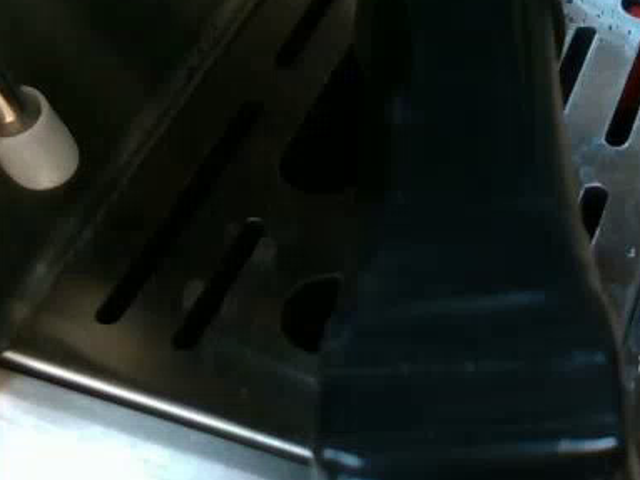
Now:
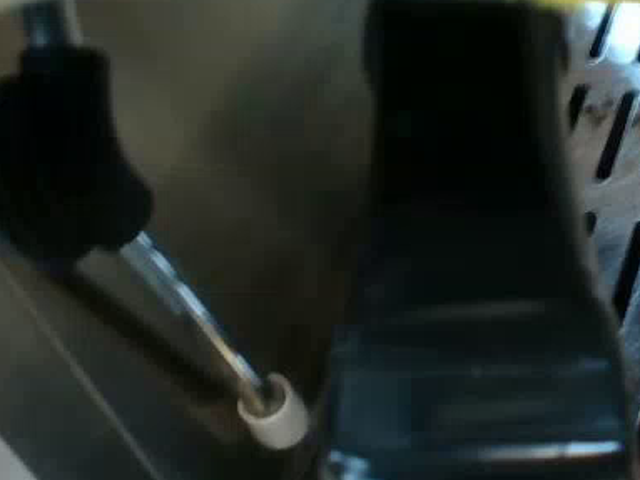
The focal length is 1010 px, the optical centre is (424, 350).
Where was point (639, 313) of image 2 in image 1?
hidden
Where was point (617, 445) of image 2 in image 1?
on the gripper
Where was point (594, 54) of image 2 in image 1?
out of view
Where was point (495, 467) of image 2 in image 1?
moved
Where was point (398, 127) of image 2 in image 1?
moved
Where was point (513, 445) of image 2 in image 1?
moved
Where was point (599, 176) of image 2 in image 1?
out of view
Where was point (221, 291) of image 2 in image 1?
out of view
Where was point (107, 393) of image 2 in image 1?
out of view
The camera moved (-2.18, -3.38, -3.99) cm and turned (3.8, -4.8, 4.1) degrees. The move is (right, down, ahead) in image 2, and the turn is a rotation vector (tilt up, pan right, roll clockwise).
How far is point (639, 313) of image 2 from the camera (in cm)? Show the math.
Match in image 1: hidden, so can't triangulate
Depth by eye ~ 26.7 cm
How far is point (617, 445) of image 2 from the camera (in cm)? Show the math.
Match in image 1: it moves with the camera, so can't triangulate
Depth by eye ~ 8.1 cm
